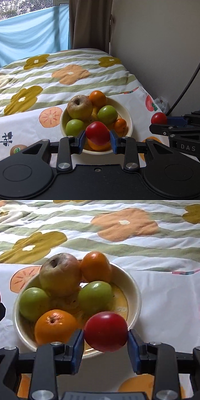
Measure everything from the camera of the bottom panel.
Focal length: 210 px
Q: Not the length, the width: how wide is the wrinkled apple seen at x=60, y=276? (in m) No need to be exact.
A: Probably around 0.07 m.
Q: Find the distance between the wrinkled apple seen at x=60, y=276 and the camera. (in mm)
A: I'd say 320 mm.
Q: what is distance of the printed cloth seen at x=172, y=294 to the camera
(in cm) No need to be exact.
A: I'd estimate 35 cm.
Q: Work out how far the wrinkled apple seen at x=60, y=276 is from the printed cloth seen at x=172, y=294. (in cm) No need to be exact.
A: roughly 19 cm
